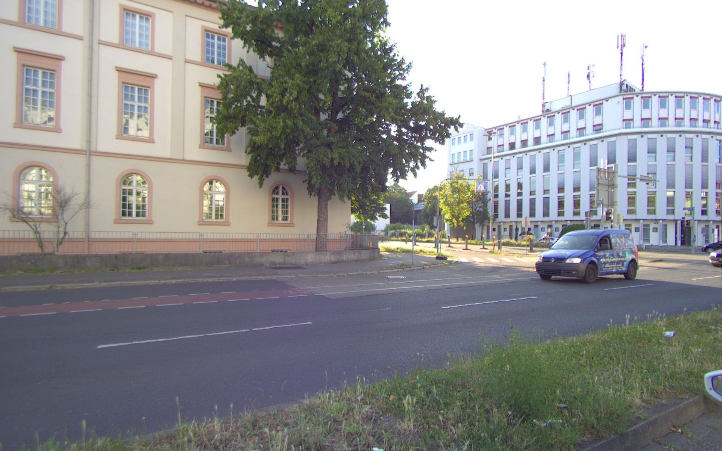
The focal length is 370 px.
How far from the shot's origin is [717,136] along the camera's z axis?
52830mm

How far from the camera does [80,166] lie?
16495 mm

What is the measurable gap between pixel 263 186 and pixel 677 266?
20943 mm

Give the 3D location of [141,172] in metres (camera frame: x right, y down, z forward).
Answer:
(-10.58, -2.55, 17.61)

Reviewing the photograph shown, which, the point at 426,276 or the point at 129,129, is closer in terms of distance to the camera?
the point at 426,276

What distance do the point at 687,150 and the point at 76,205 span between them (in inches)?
2714

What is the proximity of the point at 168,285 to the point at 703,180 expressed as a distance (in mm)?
68237

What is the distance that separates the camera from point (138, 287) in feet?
33.0

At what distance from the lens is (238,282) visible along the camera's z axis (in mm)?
11605

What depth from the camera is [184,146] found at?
1859 centimetres

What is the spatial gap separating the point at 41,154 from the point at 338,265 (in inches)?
531

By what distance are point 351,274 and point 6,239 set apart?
14297mm

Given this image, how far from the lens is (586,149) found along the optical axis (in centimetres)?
5662

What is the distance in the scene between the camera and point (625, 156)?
5298 centimetres

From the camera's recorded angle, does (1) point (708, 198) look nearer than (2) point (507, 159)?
Yes

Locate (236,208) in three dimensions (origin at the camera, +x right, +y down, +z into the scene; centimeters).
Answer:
(-680, -103, 1975)

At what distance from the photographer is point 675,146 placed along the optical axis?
171 ft

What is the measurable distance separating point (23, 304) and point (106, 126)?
12250 mm

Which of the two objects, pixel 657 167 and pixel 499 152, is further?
pixel 499 152

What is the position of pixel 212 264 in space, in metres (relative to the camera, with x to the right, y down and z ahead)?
(-6.22, 1.42, 15.24)

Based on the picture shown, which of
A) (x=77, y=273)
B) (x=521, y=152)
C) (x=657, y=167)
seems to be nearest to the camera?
(x=77, y=273)

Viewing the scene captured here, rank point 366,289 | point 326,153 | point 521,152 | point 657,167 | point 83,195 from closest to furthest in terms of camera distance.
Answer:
1. point 366,289
2. point 326,153
3. point 83,195
4. point 657,167
5. point 521,152

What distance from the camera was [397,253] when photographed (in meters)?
26.7
